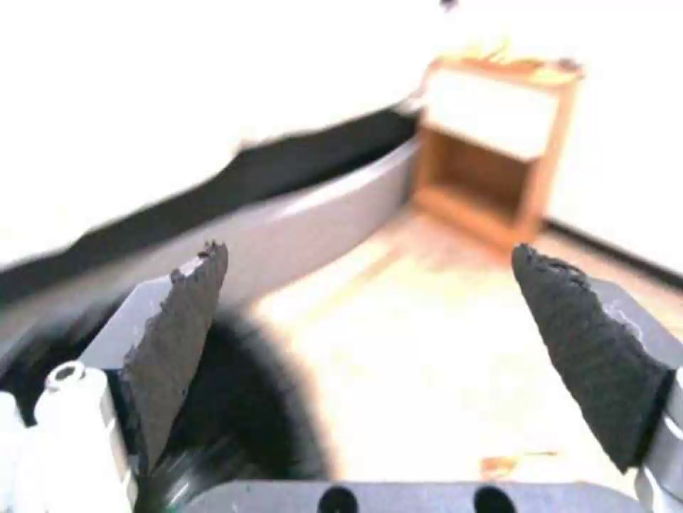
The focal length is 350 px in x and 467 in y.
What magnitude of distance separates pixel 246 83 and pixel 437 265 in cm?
71.3

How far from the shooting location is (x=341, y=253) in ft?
3.566

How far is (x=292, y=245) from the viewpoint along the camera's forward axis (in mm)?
946

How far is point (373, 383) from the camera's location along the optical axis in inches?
30.26

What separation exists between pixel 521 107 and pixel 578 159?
0.383 meters

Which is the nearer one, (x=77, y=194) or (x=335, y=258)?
(x=77, y=194)

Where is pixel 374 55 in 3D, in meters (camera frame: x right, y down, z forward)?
(0.088, -0.403, 0.916)

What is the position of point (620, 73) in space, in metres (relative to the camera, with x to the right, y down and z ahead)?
(0.855, -0.423, 1.049)

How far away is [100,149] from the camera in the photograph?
1.751ft

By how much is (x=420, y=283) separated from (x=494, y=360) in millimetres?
275

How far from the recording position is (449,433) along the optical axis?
0.695 meters

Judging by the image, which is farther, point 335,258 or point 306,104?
point 335,258

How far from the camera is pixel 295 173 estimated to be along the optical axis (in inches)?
36.39

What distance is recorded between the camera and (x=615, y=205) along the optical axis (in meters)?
1.135

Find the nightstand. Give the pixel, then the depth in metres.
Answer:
[498,143], 1.029 metres

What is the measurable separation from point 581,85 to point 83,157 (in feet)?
4.460

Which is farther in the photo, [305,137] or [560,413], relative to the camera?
[305,137]

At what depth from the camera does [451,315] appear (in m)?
0.946
